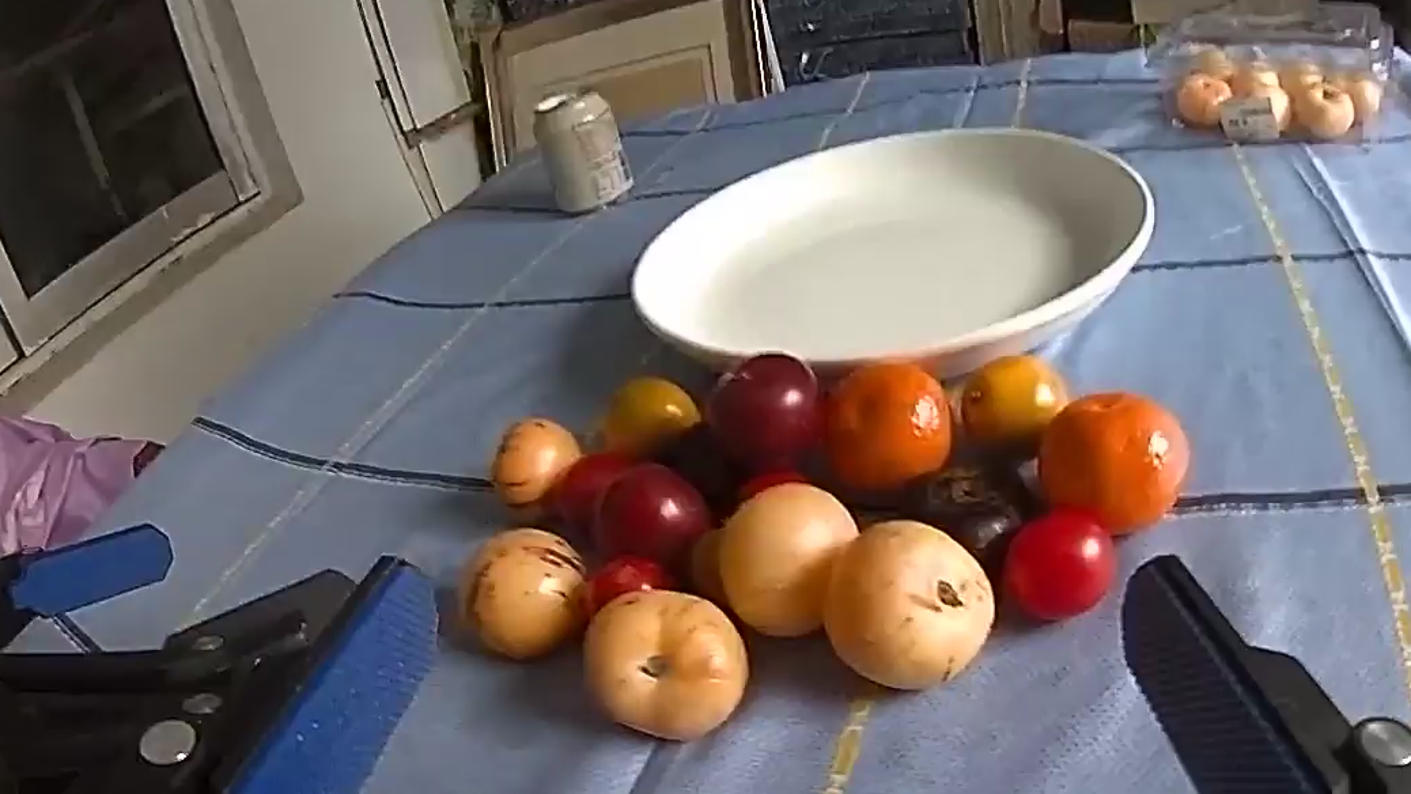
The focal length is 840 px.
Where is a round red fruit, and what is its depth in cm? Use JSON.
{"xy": [761, 409], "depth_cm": 28.8}
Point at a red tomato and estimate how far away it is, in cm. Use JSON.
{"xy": [1056, 575], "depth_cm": 22.8}
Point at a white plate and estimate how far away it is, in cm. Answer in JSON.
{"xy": [950, 250], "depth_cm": 44.5}
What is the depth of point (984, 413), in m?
0.297
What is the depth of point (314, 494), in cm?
39.8
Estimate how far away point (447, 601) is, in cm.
31.4
